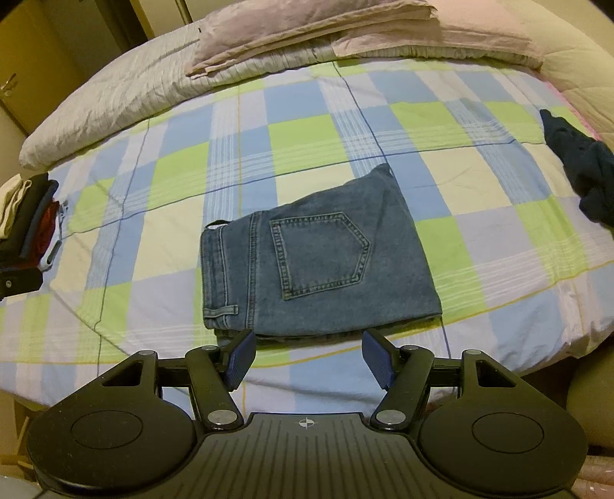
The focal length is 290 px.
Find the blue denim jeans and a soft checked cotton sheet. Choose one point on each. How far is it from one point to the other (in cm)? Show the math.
Blue denim jeans: pixel (333, 260), depth ~ 40.8 cm
Soft checked cotton sheet: pixel (523, 271), depth ~ 37.7 cm
Gap in the image plane ~ 31.4 cm
Depth gap = 40.8 - 37.7 = 3.1 cm
Straight-line distance = sqrt(gap in the image plane**2 + depth gap**2) = sqrt(31.4**2 + 3.1**2) = 31.6 cm
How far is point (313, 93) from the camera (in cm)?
63.2
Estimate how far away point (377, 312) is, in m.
0.37
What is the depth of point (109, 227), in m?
0.54
